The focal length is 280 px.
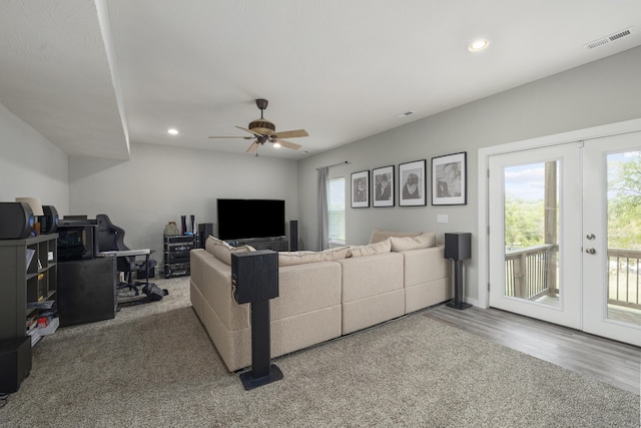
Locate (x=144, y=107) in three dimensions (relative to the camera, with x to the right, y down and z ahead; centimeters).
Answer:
(-231, -140, 365)

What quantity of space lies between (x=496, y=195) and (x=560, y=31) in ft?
5.76

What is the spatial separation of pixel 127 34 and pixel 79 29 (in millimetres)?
639

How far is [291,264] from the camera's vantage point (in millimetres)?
2490

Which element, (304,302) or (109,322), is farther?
(109,322)

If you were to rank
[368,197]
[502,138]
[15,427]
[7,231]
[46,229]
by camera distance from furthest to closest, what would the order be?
[368,197], [502,138], [46,229], [7,231], [15,427]

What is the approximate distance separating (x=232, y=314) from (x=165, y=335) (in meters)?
1.25

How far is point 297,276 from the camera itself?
2.35 metres

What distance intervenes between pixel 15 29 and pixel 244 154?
499 centimetres

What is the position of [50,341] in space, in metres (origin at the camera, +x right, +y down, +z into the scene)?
(-2.59, 1.22, 2.66)

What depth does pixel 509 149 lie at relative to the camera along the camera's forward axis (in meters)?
3.24

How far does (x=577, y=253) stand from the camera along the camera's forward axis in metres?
2.79

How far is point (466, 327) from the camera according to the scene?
9.60 feet

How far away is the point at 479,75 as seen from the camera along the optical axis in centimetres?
288

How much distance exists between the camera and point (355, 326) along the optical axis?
2732 mm

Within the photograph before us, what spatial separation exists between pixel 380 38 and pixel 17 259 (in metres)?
3.28

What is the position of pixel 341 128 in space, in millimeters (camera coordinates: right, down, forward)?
(349, -1446, 4715)

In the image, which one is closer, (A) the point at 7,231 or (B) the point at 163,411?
(B) the point at 163,411

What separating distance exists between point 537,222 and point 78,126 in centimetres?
548

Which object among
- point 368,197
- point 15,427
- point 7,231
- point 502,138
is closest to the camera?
point 15,427

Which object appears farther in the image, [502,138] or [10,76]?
[502,138]

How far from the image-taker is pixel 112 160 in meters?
5.32

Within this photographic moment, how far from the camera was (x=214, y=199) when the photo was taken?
246 inches
